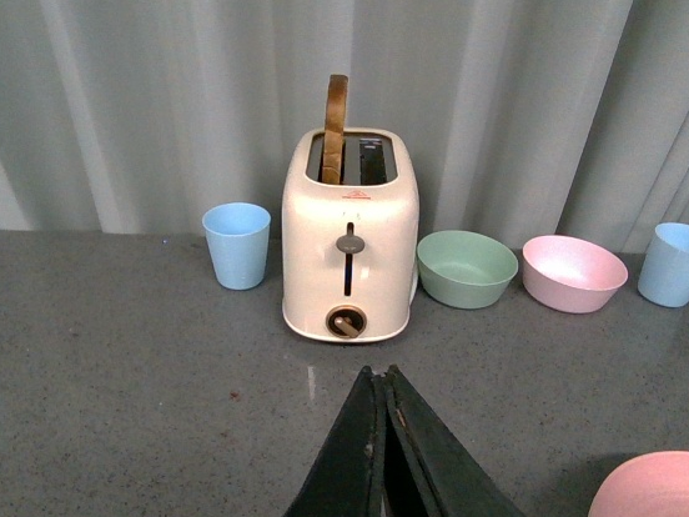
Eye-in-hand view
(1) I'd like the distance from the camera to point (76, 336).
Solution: Depth: 51.1 centimetres.
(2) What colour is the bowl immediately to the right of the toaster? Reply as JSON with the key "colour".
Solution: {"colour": "green"}
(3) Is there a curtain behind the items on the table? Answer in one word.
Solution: Yes
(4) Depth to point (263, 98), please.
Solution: Approximately 62.4 centimetres.
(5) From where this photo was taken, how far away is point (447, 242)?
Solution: Depth: 65.3 centimetres.
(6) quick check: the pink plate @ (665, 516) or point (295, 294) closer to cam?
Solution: I'd say the pink plate @ (665, 516).
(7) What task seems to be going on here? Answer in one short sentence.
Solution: The robot seems to be handling a slice of bread in a toaster.
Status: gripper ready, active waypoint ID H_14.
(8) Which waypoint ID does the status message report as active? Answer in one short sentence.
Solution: The active waypoint ID is H_14.
